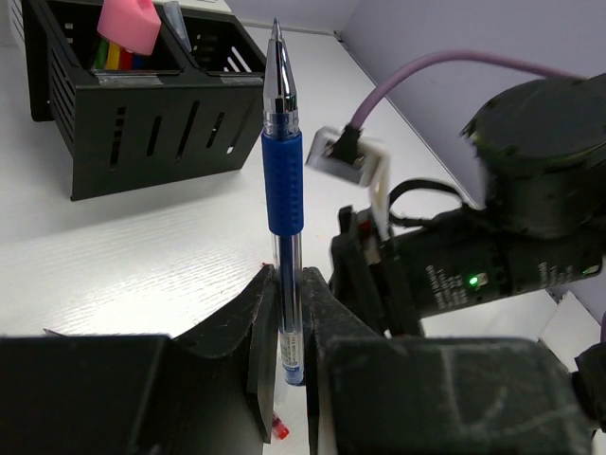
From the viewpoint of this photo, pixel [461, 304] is 22.0 centimetres away.
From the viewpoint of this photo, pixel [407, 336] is 21.4 centimetres away.
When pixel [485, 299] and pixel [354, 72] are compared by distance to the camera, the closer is pixel [485, 299].
